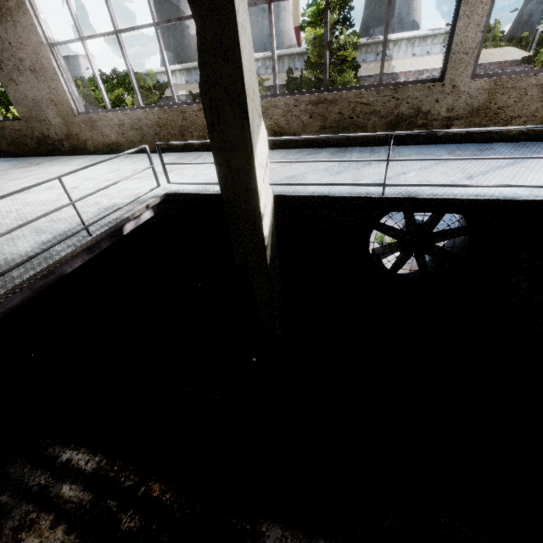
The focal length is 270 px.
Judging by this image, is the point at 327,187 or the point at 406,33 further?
the point at 406,33

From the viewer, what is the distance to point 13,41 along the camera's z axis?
600 cm

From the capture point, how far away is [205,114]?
267cm

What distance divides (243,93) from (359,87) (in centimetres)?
326

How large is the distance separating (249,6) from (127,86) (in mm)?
25153

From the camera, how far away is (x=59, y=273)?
9.25 ft

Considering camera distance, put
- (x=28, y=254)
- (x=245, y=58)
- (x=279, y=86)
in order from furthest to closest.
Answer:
(x=279, y=86) > (x=28, y=254) > (x=245, y=58)

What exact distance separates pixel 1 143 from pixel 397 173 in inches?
421

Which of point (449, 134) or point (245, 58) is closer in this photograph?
point (245, 58)

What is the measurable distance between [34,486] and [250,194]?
618 cm

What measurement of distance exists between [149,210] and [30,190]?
111 inches

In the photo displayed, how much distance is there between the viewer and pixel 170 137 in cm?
620

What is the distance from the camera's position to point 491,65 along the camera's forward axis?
19.0 m

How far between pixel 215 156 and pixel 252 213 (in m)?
0.72

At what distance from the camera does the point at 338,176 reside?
153 inches

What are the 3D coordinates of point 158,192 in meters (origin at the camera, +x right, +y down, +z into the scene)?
(-1.71, -1.20, 4.10)

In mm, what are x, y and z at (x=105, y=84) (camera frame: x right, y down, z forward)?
(-13269, -14966, 21719)

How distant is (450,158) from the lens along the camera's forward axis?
2777mm

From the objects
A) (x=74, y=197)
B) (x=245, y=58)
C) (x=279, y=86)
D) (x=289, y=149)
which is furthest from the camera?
(x=279, y=86)

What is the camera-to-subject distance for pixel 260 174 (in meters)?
3.00

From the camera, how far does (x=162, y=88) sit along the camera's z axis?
22.6 metres

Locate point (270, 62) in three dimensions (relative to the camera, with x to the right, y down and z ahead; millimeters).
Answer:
(-193, -31751, 41219)

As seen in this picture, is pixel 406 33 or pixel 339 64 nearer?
pixel 339 64
